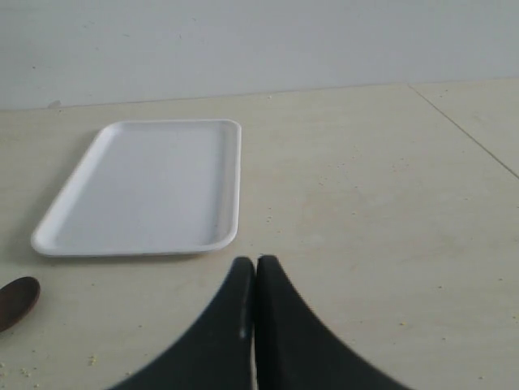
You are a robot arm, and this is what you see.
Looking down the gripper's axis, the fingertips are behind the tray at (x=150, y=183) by 333 millimeters.
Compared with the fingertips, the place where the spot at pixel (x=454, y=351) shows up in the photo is lower.
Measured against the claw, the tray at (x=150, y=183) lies left.
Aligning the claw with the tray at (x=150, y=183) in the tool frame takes 120 millimeters left and 96 millimeters down.
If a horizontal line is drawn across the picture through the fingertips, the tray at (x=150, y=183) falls above it.
